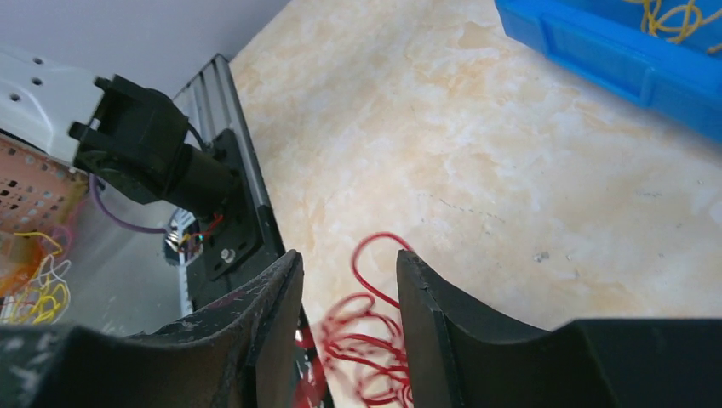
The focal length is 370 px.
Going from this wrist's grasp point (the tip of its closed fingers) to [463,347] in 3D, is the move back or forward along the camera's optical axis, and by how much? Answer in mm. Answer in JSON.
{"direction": "back", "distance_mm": 85}

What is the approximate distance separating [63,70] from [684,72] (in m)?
0.400

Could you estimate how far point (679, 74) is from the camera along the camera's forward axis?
16.2cm

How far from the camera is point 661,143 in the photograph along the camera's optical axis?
0.203m

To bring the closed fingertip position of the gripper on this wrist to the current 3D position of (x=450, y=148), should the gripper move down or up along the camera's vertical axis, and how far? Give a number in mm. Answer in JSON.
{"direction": "up", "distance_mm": 65}

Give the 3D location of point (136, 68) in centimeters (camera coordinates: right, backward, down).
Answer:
(-35.6, -57.7, -21.9)

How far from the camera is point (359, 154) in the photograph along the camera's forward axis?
33.2 cm

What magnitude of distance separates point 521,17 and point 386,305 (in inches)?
8.17

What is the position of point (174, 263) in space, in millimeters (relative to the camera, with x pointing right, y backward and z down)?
(-213, -417, 64)

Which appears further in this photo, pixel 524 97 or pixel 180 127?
pixel 180 127

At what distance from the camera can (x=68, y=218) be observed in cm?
63.0

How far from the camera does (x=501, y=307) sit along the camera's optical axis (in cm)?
21.5

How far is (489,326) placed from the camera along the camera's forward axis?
74mm

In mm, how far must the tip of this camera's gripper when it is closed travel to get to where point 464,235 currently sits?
121

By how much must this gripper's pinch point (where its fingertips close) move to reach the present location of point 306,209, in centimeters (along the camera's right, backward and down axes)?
(-4.7, -19.2, -1.8)

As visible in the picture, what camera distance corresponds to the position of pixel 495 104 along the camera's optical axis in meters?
0.274

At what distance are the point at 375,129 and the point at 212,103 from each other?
0.323m

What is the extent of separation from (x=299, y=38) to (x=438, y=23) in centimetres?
20.9

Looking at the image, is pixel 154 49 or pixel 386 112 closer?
pixel 386 112

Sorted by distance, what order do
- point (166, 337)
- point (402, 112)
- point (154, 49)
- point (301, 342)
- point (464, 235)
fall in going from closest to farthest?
point (166, 337), point (464, 235), point (301, 342), point (402, 112), point (154, 49)

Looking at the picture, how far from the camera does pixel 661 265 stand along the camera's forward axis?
7.17 inches

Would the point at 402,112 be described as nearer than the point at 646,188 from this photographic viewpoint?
No

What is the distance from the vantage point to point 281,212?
359 mm

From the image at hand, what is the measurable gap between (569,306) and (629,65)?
5.02 inches

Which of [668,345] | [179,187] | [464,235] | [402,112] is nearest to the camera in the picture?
[668,345]

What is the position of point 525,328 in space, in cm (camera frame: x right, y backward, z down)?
(3.3, -7.4, 2.5)

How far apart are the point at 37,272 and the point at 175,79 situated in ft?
1.284
